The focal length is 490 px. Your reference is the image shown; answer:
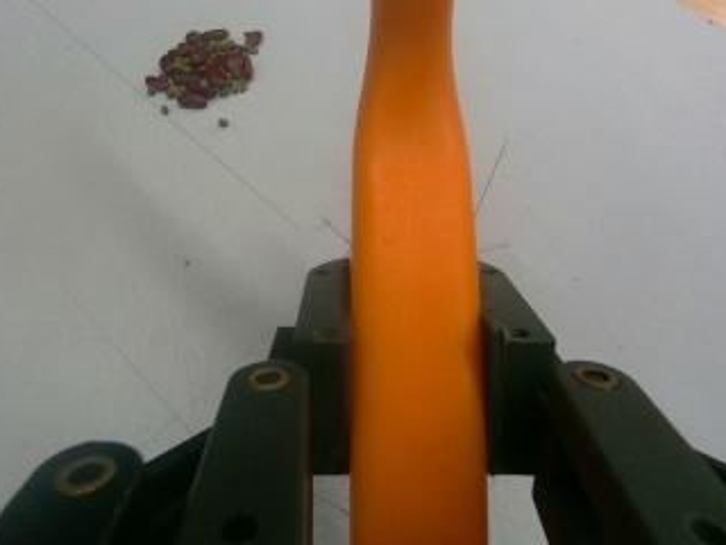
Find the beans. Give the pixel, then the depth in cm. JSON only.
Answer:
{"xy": [205, 69], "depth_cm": 26.8}

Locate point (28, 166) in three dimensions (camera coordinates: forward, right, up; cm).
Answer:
(23.8, -16.4, 5.2)

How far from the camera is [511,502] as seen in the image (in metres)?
0.18

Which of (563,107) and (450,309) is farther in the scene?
(563,107)

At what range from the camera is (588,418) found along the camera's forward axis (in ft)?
0.20

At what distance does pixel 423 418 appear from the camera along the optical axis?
0.08 metres

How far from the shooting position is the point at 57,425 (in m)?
0.19

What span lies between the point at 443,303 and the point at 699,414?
18.3cm

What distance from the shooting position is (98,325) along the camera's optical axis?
0.670ft

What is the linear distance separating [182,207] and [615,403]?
0.692ft

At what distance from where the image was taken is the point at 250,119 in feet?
0.85

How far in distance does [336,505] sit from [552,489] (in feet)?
0.42

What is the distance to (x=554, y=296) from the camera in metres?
0.22

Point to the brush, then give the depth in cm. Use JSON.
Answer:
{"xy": [414, 319], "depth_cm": 8.2}

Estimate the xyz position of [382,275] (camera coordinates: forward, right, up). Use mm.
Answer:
(85, 3, -1)

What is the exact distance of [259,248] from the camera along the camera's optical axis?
0.740 feet

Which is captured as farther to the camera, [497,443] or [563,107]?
[563,107]

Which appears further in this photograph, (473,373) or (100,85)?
(100,85)

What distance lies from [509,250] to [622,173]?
83 millimetres
